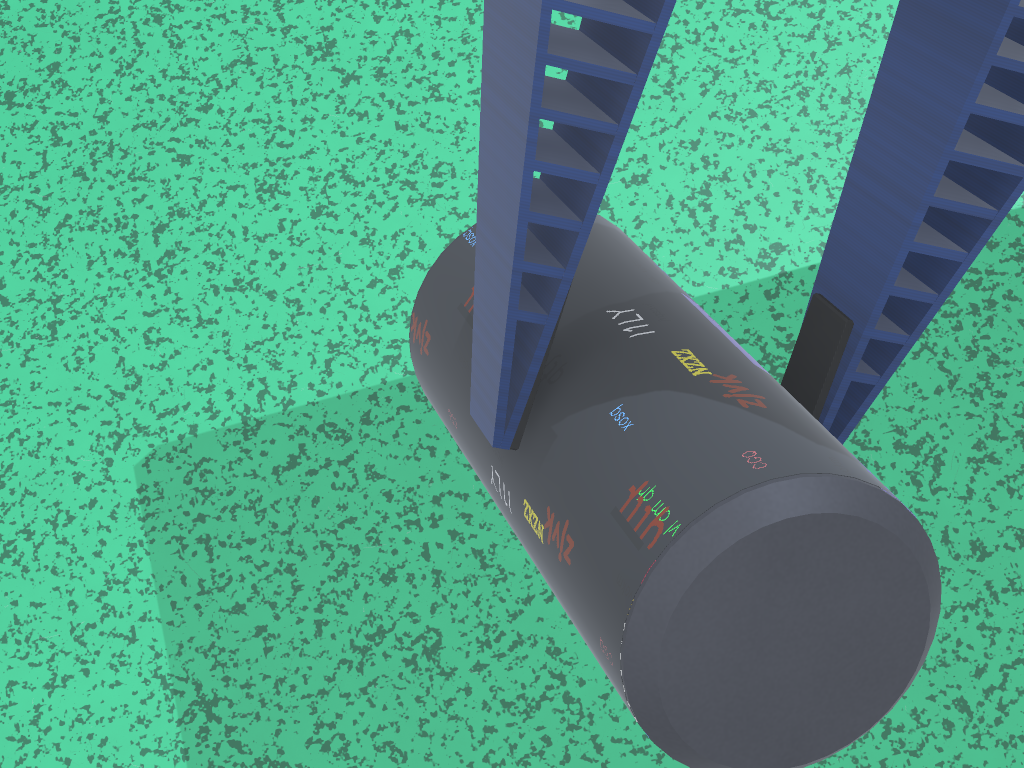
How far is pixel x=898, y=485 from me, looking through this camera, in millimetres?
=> It's about 1472mm away.
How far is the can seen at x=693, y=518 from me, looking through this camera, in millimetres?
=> It's about 302mm away.
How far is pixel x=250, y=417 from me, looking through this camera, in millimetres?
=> It's about 1556mm away.
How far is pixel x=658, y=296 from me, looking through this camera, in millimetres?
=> It's about 370mm away.
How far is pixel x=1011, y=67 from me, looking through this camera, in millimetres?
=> It's about 341mm away.
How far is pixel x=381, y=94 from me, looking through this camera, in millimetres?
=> It's about 1675mm away.
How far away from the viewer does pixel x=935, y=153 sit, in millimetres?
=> Depth: 348mm.
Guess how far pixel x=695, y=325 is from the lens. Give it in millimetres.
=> I'd estimate 359mm.
